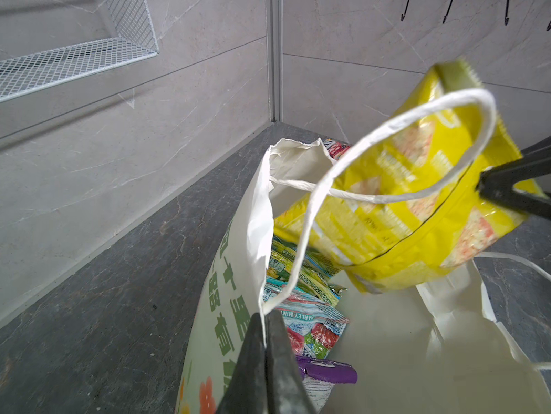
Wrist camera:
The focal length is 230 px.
The spot at pixel (489, 218) has a depth from the camera of 15.1cm.
The estimated depth of the spot at pixel (336, 222) from the camera is 14.7cm.
Judging by eye, the spot at pixel (52, 343) is 33.9cm from the camera.
Of the spot at pixel (139, 335) and the spot at pixel (453, 242), nearest the camera position is the spot at pixel (453, 242).
